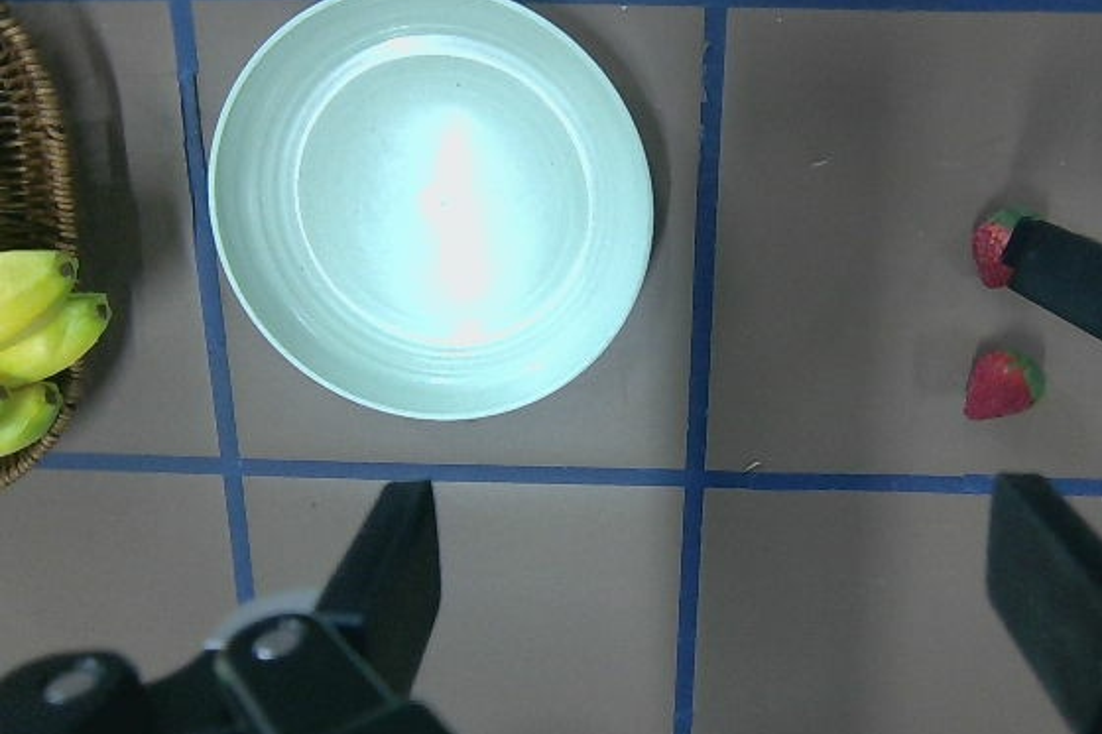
For a two-finger grasp, how wide is the small red strawberry located at [1008, 382]?
A: 3.6 cm
B: 7.2 cm
A
Tell me the distance between the camera and the plate.
A: 85.0 cm
B: 42.3 cm
C: 21.1 cm
D: 170.8 cm
B
Kindly provide the distance between the plate located at [429, 182] and the small red strawberry located at [1008, 382].
A: 13.2 cm
B: 28.8 cm
C: 62.6 cm
D: 6.1 cm
B
